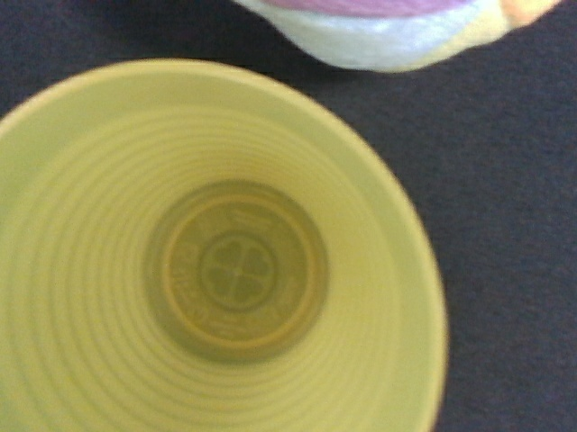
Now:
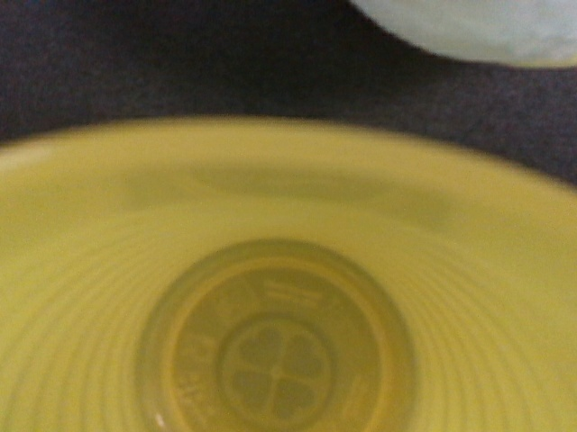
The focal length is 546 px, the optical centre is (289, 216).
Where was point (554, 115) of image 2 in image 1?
[428, 105]
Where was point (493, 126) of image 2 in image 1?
[388, 112]
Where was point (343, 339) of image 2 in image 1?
[283, 251]
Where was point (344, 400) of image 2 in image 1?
[282, 290]
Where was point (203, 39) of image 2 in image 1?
[195, 48]
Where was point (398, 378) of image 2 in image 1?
[318, 277]
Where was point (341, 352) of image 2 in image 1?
[281, 259]
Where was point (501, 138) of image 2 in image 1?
[393, 120]
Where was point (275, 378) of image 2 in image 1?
[237, 275]
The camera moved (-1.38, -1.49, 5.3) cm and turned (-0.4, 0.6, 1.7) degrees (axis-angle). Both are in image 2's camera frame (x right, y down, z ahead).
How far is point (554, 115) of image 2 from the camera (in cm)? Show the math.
Same point in image 1: (428, 105)
Lens distortion: small
Corrected for the turn = (428, 105) rotated by (0.4, -0.6, -1.7) degrees = (419, 97)
Parallax in x = 419 - 554 = -135 px
Pixels from centre = 419 - 289 = 130 px
Depth = (focal length * move right - pixels from centre * move ahead) / parallax = (546 * (-1.38) - 130 * 5.3) / (-135) = (-753.48 - 689) / (-135) = -1442.48 / (-135) = 10.7 cm
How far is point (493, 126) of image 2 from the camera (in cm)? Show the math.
Same point in image 1: (388, 112)
Lens distortion: small
Corrected for the turn = (388, 112) rotated by (0.4, -0.6, -1.7) degrees = (379, 105)
Parallax in x = 379 - 493 = -114 px
Pixels from centre = 379 - 289 = 90 px
Depth = (focal length * move right - pixels from centre * move ahead) / parallax = (546 * (-1.38) - 90 * 5.3) / (-114) = (-753.48 - 477) / (-114) = -1230.48 / (-114) = 10.8 cm
